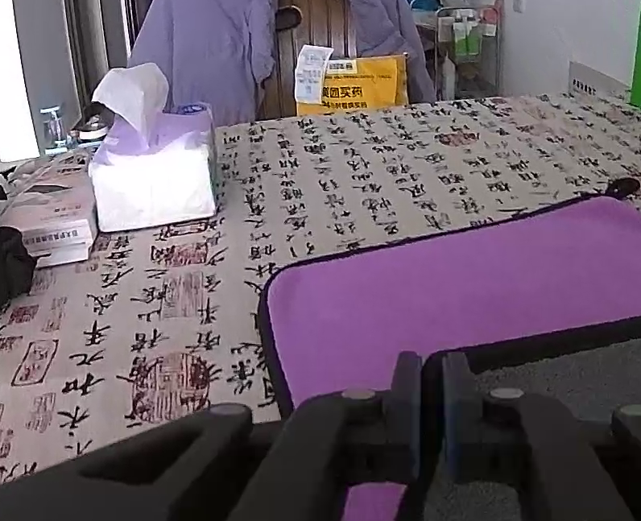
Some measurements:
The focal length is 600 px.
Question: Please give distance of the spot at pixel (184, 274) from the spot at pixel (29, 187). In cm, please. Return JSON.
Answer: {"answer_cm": 23.4}

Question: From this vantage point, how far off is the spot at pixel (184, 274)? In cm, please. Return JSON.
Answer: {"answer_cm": 42.4}

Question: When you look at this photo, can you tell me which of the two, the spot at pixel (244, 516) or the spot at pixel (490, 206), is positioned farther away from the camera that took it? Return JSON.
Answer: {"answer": "spot at pixel (490, 206)"}

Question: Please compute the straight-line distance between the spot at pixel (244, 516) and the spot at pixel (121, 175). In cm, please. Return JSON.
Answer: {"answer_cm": 43.5}

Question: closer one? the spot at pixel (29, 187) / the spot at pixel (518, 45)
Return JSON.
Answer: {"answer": "spot at pixel (29, 187)"}

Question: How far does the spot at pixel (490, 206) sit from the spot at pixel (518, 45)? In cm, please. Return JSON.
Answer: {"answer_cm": 169.5}

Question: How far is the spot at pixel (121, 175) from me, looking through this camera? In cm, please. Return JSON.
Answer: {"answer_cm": 46.3}

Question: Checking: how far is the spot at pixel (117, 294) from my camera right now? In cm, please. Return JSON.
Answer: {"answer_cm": 40.7}

